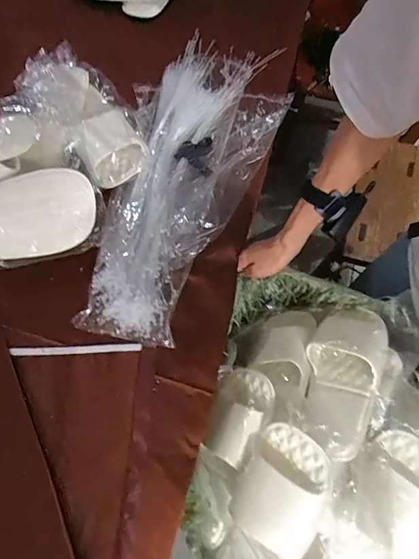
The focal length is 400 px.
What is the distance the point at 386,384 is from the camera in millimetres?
546

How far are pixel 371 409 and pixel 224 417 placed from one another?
7.70 inches

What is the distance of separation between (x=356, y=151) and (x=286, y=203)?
1.154 meters

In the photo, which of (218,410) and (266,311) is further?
(266,311)

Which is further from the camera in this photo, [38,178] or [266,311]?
[266,311]

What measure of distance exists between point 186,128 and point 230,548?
623 millimetres

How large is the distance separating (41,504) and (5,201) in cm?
41.2

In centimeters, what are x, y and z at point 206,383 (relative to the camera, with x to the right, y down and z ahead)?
(-0.4, 14.2, 53.8)

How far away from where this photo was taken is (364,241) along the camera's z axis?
3.055ft

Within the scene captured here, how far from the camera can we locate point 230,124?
0.654m

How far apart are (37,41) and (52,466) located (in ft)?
3.148

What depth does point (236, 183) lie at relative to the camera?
0.617 metres

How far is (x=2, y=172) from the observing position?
0.583 metres

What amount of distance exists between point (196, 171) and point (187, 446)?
0.399m

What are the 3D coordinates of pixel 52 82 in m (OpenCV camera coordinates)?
(-0.258, -0.322, 0.649)

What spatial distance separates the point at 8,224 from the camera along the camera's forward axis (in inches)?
22.10

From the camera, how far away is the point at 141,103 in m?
0.676

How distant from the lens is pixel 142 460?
49.7cm

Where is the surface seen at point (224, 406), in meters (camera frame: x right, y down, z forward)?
(0.021, 0.181, 0.566)

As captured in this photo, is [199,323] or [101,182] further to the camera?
[101,182]

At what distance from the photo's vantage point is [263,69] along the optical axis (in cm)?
70.1
